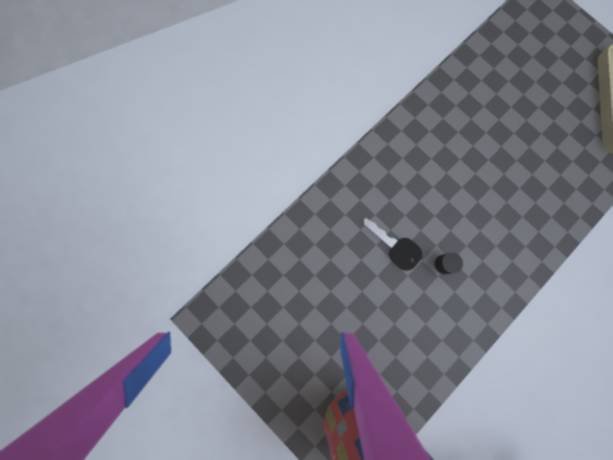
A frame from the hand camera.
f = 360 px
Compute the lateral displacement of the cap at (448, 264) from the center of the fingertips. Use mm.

right: 134

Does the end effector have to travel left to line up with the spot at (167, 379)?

yes

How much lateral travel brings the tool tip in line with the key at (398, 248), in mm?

right: 98

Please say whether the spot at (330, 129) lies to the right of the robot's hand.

yes

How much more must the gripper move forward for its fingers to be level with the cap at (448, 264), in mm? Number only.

155

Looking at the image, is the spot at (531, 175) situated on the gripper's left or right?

right

